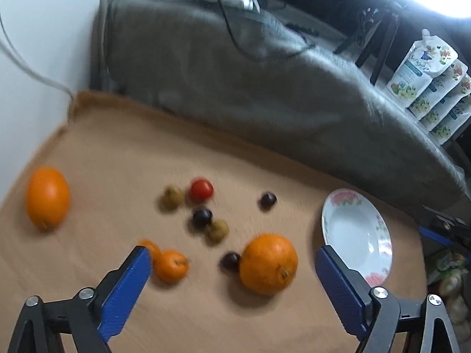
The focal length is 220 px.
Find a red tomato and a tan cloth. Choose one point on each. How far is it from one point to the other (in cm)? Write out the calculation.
Red tomato: at (201, 190), depth ≈ 25.4 cm
Tan cloth: at (201, 344), depth ≈ 17.7 cm
Offset across the image ≈ 15.7 cm
Depth offset = 25.4 - 17.7 = 7.7 cm
Straight-line distance = sqrt(offset across the image^2 + depth offset^2) = sqrt(15.7^2 + 7.7^2) = 17.5 cm
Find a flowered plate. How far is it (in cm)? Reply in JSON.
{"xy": [355, 229], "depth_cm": 31.4}
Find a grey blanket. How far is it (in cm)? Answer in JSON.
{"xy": [309, 107], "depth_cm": 26.0}
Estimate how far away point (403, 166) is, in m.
0.297
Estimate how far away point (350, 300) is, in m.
0.067
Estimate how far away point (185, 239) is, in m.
0.235
